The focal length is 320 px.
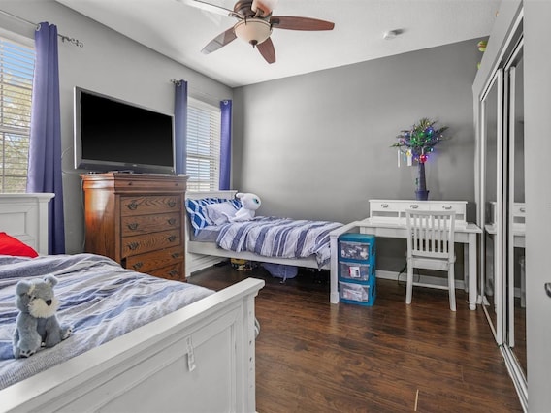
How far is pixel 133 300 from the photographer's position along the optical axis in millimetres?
1080

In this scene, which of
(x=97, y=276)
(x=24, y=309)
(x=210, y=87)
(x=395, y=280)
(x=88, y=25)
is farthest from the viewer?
(x=210, y=87)

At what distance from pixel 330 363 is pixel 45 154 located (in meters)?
2.58

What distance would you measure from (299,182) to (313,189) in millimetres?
233

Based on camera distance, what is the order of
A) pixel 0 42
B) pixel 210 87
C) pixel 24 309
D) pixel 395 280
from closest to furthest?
pixel 24 309
pixel 0 42
pixel 395 280
pixel 210 87

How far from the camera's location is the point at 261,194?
4.67 metres

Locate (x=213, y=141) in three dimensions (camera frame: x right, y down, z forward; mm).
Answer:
(-902, -957, 4618)

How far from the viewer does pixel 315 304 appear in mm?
2876

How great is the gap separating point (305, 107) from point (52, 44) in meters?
2.83

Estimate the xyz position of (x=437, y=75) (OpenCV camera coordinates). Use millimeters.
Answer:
(1798, -1455, 3529)

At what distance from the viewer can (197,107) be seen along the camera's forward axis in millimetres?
4288

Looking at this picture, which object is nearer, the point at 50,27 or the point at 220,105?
the point at 50,27

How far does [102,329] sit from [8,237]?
1.43 metres

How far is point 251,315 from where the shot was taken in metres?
1.20

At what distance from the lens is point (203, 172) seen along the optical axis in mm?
4417

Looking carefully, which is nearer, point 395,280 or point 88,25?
point 88,25

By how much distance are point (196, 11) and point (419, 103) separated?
2.55 meters

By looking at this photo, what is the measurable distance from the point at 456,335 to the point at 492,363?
0.36m

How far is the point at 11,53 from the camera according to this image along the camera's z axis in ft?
7.78

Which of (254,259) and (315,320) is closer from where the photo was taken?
(315,320)

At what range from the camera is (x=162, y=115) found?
3274mm

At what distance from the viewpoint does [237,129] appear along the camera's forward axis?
15.8 feet

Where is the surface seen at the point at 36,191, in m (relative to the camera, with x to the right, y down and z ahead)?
(-1.82, -0.11, 2.39)
